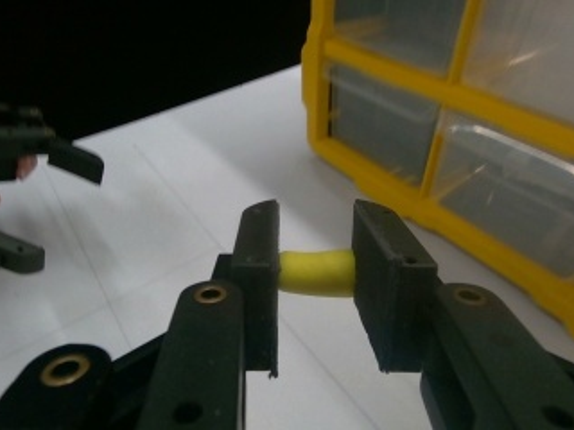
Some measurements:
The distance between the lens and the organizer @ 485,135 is 244 millimetres.
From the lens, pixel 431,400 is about 74 millimetres away.
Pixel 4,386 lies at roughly 237 millimetres from the camera.
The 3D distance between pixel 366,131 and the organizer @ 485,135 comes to 115 millimetres.
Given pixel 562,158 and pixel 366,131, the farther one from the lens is pixel 366,131.
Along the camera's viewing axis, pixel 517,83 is 221 millimetres out.
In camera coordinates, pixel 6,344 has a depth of 257 millimetres.
